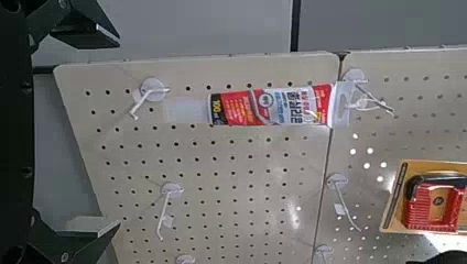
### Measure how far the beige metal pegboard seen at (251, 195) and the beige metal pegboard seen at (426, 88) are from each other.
Roughly 315 mm

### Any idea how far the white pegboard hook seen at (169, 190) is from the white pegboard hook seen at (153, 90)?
Roughly 173 mm

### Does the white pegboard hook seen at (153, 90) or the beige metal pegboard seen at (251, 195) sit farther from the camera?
The beige metal pegboard

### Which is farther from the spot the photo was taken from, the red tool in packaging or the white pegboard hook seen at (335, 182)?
The white pegboard hook

